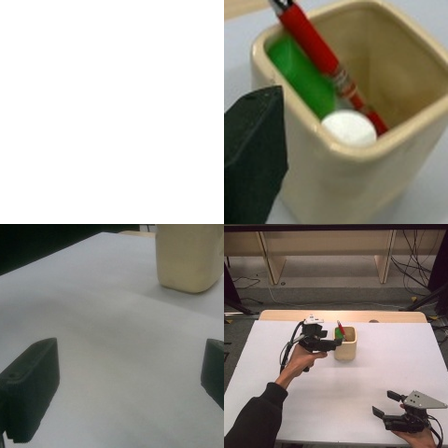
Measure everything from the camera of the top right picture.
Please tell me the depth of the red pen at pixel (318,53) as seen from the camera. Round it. Roughly 18 cm.
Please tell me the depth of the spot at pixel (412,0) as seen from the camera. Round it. Roughly 39 cm.
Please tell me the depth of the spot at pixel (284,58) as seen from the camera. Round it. Roughly 18 cm.
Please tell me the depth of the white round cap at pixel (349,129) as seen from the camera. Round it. Roughly 19 cm.
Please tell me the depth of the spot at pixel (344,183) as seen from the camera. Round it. Roughly 16 cm.
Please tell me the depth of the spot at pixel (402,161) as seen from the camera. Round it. Roughly 17 cm.
